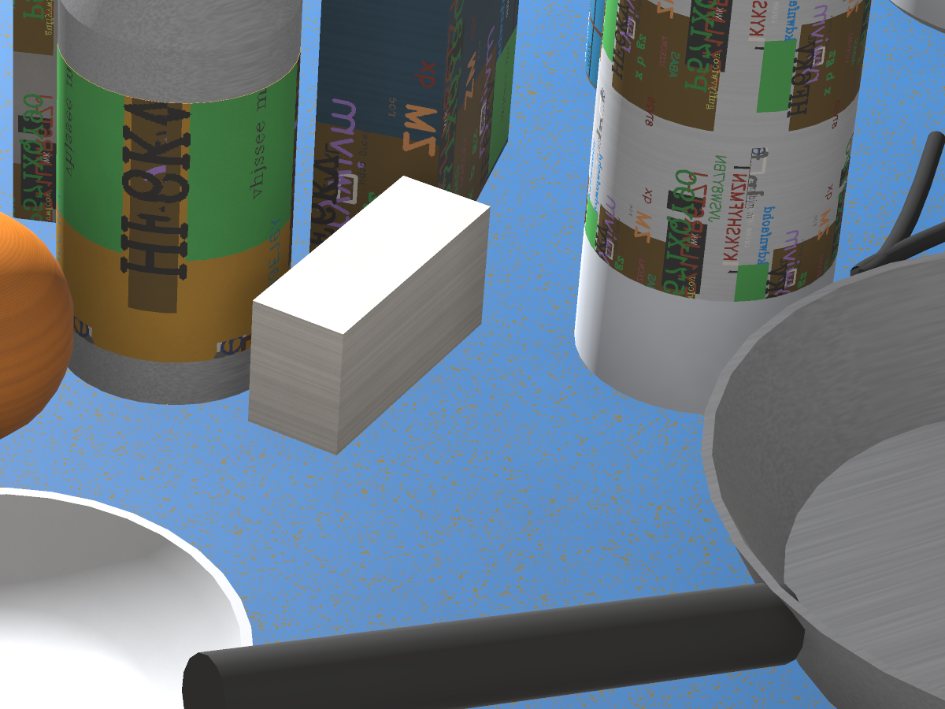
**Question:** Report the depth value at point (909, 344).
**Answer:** It's roughly 118.2 cm from the lens.

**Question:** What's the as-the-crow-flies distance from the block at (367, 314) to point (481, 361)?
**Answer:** 6.8 cm

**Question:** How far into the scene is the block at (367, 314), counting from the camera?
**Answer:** Depth: 114.7 cm.

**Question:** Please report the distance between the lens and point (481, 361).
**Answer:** I'd estimate 120.6 cm.

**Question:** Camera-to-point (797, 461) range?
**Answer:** Estimated at 114.9 cm.

